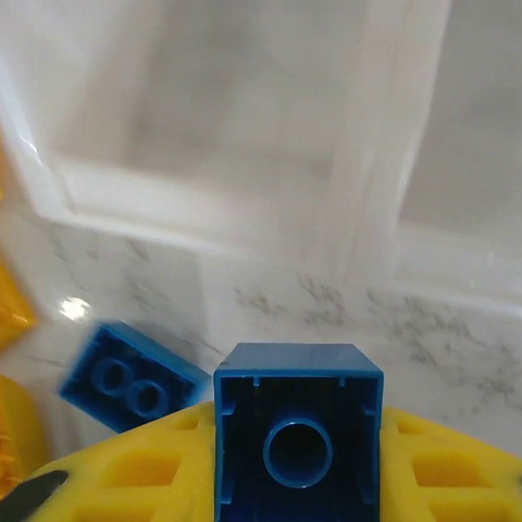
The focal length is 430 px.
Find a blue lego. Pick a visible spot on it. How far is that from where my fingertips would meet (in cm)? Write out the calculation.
Where the fingertips would meet: at (297, 429), depth: about 9.3 cm
Blue lego: at (298, 407), depth: about 8.8 cm
Forward = object depth - fingertip depth = 8.8 - 9.3 = -0.5 cm
Right of the fingertips: about 0.0 cm
Down from the fingertips: about -0.7 cm
Distance = sqrt(forward^2 + right^2 + down^2) = sqrt((-0.5)^2 + 0.0^2 + (-0.7)^2) = 0.9 cm
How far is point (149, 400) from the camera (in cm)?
16.2
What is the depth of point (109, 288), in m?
0.188
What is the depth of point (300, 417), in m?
0.083
